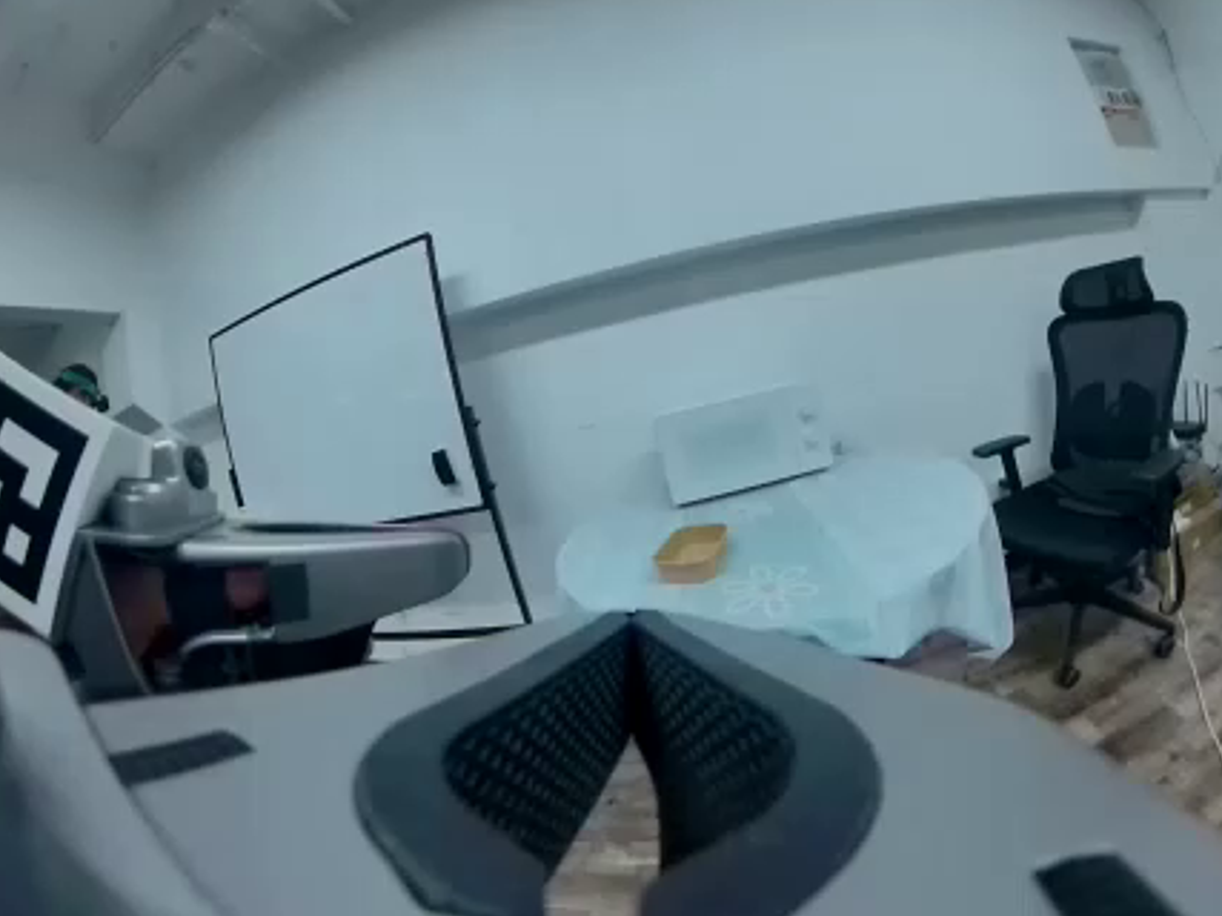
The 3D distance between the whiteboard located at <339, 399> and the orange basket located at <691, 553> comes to 1.280 meters.
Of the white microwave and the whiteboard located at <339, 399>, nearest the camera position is the white microwave.
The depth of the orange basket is 0.831 meters.
